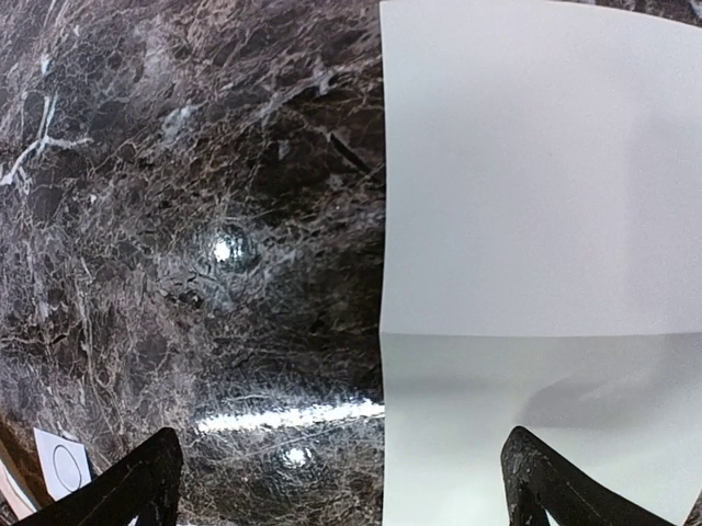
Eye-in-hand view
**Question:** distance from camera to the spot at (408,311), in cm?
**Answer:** Roughly 11.0 cm.

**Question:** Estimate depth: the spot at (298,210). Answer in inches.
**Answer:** Roughly 4.5 in.

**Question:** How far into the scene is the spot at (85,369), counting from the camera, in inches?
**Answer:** Roughly 6.1 in.

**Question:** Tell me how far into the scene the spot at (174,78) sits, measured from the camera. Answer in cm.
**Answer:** Roughly 12.2 cm.

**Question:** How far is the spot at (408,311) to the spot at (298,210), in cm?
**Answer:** Roughly 4.5 cm.

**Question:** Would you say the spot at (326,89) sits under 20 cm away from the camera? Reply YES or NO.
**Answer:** YES.

